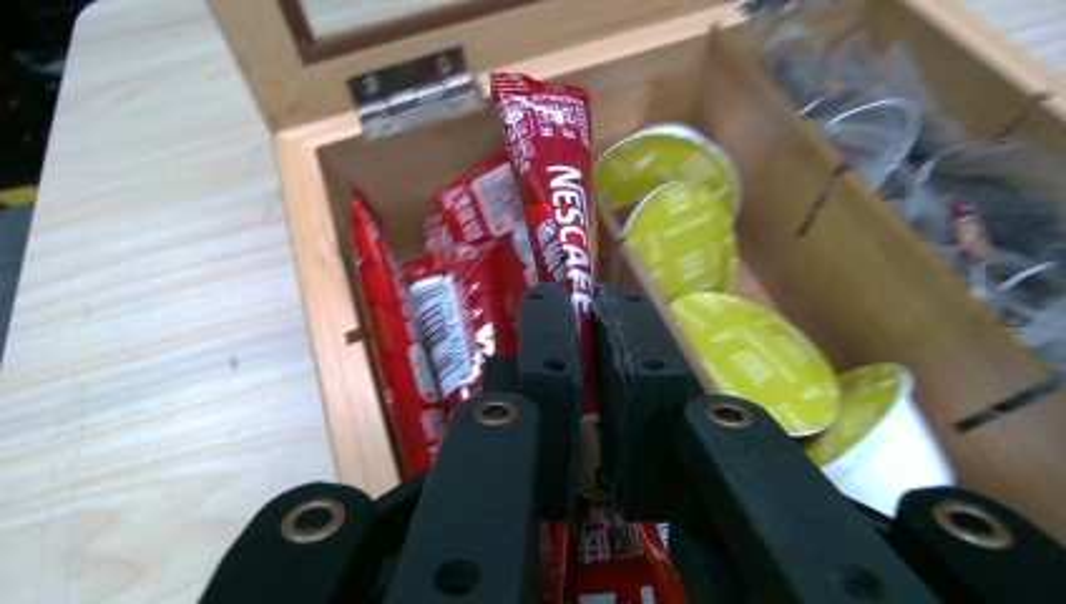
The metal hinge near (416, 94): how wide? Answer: Looks like 2.0 cm.
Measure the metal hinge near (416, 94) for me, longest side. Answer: 3.8 cm, roughly.
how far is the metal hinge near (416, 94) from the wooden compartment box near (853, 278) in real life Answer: Around 14.5 cm.
